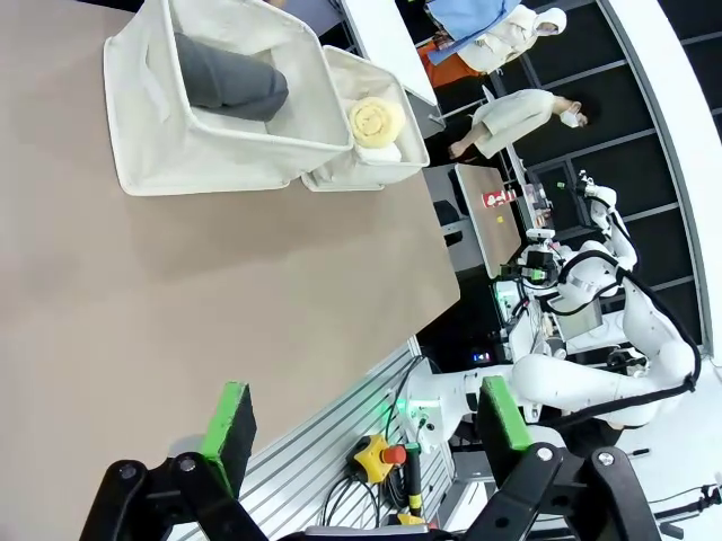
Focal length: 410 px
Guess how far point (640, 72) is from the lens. about 309.5 cm
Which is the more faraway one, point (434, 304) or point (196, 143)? point (434, 304)
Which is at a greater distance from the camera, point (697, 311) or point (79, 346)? point (697, 311)
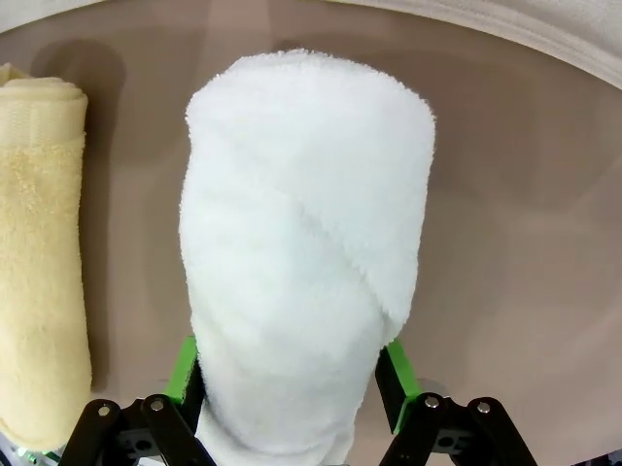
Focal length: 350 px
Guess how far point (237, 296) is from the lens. about 9.3 cm
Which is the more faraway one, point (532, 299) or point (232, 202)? point (532, 299)
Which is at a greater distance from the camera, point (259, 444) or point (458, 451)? point (259, 444)
